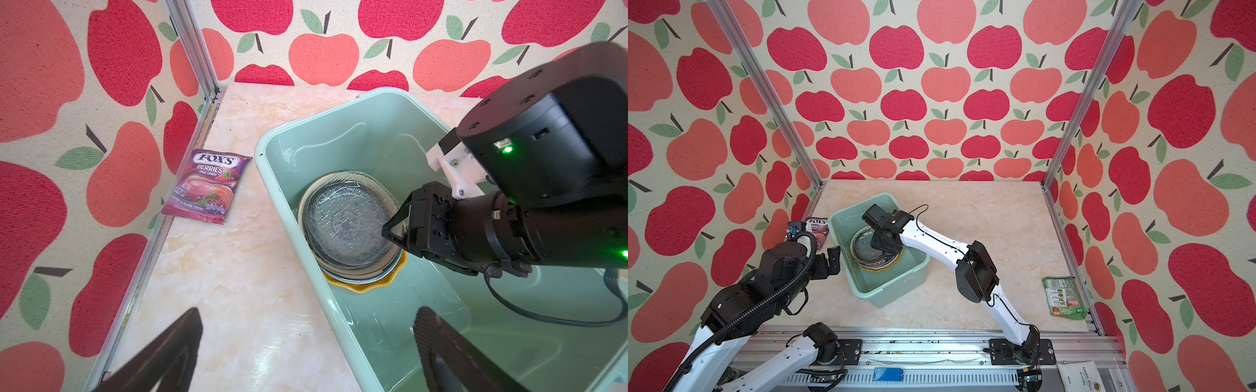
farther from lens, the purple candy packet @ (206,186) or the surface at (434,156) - The purple candy packet @ (206,186)
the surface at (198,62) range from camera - 592 mm
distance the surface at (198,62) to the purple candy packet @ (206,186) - 366 mm
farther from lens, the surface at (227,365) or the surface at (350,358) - The surface at (227,365)
